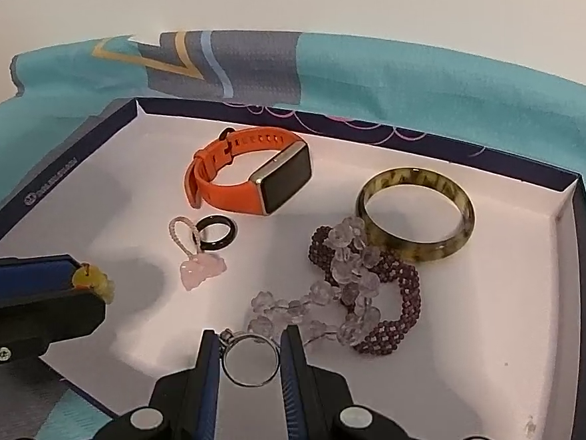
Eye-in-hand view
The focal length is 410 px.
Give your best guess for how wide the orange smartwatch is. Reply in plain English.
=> I'd put it at 6.8 centimetres.
